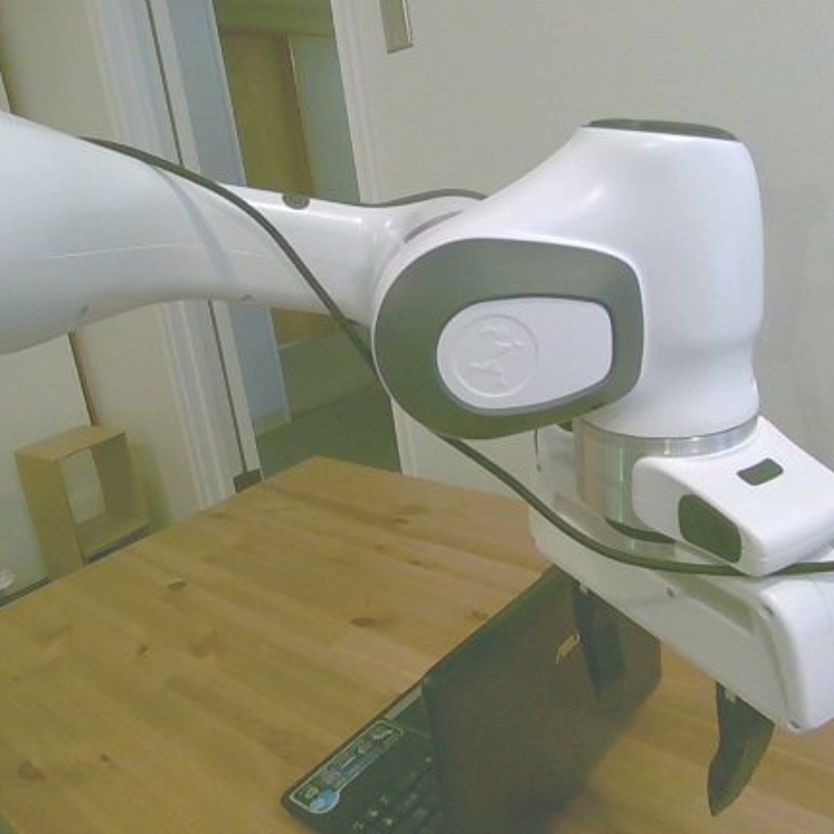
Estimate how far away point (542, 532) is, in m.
0.457
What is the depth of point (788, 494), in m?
0.310
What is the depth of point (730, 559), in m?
0.304
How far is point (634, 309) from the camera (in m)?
0.297
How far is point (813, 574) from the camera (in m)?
0.305
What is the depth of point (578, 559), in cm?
42.9
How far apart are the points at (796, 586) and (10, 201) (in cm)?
33.7
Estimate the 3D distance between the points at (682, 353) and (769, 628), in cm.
12.0
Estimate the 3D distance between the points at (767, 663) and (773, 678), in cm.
0.7
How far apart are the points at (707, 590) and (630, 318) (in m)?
0.139
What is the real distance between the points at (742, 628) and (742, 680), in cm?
2.7
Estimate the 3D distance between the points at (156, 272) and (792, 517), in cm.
30.4
